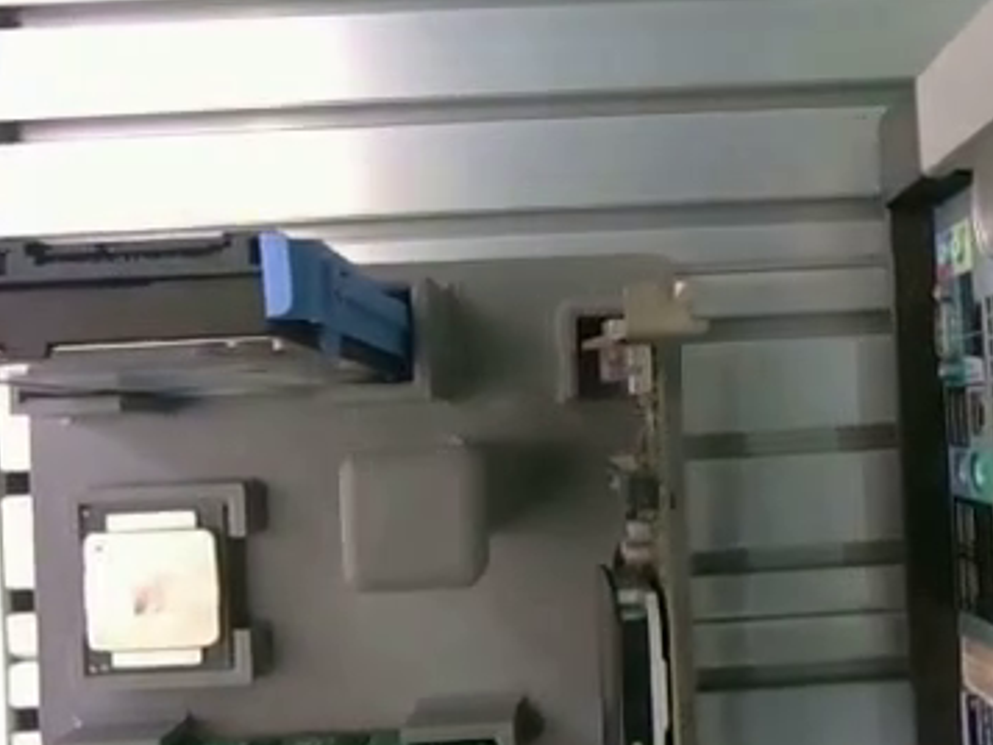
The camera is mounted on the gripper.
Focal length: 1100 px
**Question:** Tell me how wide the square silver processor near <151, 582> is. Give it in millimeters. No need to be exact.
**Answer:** 43

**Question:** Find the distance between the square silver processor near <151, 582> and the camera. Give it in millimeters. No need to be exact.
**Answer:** 347

